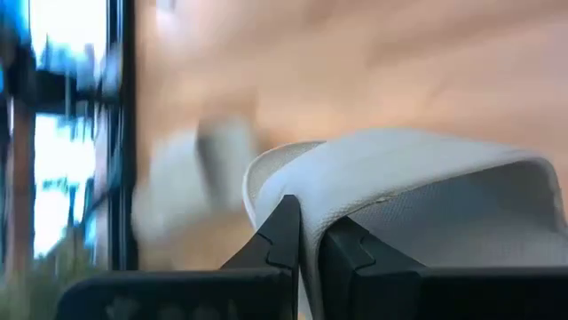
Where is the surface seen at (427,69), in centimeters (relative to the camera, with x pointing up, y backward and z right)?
(6.8, -21.4, 10.8)

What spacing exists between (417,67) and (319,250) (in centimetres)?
19.0

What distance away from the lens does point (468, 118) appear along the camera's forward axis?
197 mm

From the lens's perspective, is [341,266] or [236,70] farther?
[236,70]

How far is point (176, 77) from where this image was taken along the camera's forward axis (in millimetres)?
422

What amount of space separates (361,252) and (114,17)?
0.63m

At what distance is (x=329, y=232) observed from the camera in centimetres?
7.8

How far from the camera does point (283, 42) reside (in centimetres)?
30.0

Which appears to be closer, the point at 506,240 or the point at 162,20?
the point at 506,240

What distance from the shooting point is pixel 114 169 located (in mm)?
487

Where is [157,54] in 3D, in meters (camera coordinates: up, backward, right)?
(0.170, -0.459, -0.201)

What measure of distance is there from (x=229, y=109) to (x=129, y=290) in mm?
326

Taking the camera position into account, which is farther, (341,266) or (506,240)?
(506,240)

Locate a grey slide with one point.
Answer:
(417, 191)

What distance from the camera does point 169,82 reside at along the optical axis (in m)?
0.43

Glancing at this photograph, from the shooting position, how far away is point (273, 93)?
306 mm

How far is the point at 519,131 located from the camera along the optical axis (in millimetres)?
180

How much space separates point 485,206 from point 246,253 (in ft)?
0.41
